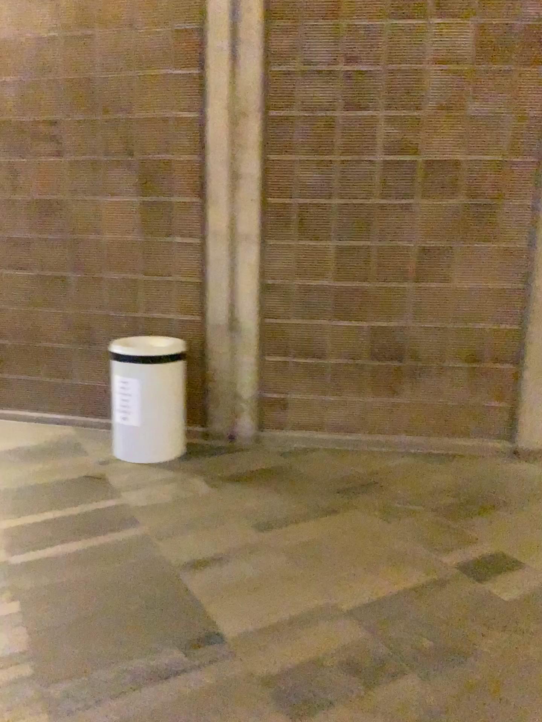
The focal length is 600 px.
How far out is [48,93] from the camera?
388cm

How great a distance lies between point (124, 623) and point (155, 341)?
1.96 meters

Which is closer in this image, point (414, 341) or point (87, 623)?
point (87, 623)

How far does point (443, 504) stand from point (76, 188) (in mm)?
2986

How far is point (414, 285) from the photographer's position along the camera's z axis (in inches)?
151

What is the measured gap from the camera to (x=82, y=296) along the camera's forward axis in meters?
4.09

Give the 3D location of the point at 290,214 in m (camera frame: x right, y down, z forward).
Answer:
(0.13, -0.87, 3.79)

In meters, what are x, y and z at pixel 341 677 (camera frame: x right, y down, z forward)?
(0.23, 1.02, 1.90)

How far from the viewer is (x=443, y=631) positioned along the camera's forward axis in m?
2.12

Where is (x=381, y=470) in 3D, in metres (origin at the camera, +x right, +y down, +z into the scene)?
(0.66, 0.70, 3.58)

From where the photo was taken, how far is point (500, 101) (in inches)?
141

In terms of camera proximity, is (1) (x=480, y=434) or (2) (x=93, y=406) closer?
(1) (x=480, y=434)

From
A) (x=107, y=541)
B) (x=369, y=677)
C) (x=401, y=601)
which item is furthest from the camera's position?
(x=107, y=541)

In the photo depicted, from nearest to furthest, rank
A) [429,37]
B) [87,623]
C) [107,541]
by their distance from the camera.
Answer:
[87,623] → [107,541] → [429,37]

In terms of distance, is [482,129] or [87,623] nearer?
[87,623]

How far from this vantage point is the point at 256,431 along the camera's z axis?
13.3 feet

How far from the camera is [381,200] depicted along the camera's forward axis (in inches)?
147

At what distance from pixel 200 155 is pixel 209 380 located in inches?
56.7

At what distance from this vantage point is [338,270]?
3.84 meters

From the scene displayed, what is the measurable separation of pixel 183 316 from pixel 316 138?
140cm

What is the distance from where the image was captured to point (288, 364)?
3.98 meters

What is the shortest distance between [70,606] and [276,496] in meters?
1.25

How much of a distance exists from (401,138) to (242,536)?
250 centimetres
